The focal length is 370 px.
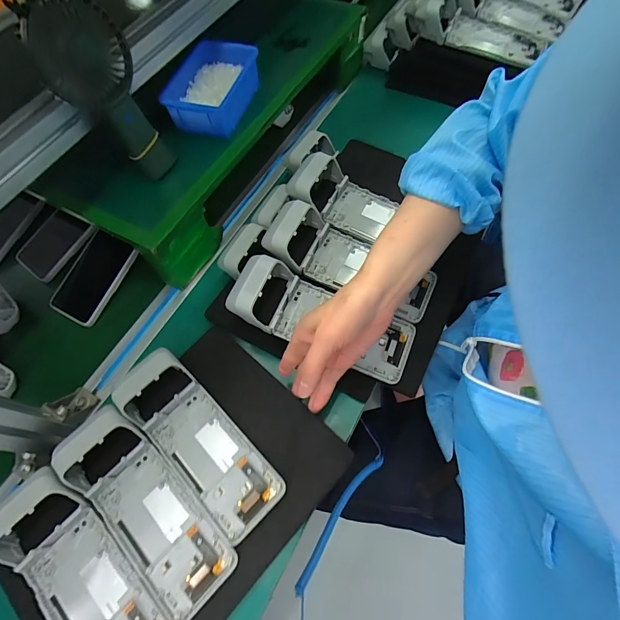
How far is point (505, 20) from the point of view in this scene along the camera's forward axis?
1.949ft

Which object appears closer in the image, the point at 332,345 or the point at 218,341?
the point at 332,345

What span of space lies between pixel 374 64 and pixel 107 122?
1.667 ft

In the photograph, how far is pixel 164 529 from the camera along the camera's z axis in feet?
1.285

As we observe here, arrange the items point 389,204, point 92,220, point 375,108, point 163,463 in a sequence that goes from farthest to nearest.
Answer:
1. point 375,108
2. point 389,204
3. point 92,220
4. point 163,463

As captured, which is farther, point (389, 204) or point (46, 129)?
point (389, 204)

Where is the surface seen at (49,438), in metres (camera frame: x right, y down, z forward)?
(-0.293, 0.144, 0.413)

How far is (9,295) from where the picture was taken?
0.528 meters

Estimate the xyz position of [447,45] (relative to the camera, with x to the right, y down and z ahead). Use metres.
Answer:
(0.221, -0.426, 0.593)

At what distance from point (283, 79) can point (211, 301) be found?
1.294 feet

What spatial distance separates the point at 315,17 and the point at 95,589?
2.936 ft

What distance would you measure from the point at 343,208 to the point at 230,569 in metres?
0.456

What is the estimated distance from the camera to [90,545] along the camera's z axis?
0.385 metres

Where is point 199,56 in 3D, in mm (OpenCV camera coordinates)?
(-156, -357, 518)

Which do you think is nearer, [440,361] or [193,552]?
[193,552]

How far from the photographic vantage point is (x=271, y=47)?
1.919 ft

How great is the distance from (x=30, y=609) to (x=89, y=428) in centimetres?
17.3

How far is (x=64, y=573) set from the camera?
1.235 ft

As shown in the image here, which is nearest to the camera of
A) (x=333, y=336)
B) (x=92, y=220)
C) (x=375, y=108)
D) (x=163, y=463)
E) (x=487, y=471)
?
(x=333, y=336)

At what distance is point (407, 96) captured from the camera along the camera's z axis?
68.8 centimetres

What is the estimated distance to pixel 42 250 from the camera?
63.2cm

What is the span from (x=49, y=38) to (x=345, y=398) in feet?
1.582

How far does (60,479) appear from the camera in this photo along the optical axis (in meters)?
0.382
